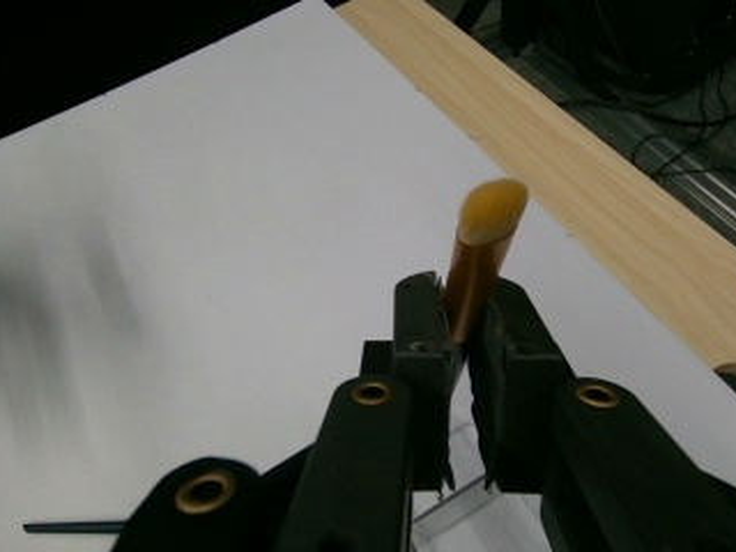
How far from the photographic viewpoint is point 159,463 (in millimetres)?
320

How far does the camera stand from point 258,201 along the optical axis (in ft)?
1.369

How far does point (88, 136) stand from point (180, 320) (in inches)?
9.89

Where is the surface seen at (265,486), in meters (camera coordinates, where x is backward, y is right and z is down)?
(-0.061, -0.012, 0.026)

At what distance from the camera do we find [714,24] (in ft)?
3.972

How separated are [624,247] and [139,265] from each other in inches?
14.83

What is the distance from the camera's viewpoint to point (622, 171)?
39.9cm

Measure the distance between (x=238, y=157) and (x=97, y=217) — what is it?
0.423ft

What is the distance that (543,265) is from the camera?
0.340 metres

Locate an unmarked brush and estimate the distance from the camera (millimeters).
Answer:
(481, 261), 85 millimeters

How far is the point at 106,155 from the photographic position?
48.3 centimetres

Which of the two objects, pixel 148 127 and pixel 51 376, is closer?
pixel 51 376

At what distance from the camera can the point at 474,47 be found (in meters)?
0.513

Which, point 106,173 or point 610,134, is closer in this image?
point 106,173

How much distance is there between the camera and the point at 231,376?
34.1cm

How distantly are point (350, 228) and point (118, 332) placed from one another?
18.6 centimetres

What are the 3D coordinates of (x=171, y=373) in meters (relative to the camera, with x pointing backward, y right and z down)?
(-0.351, -0.134, 0.067)
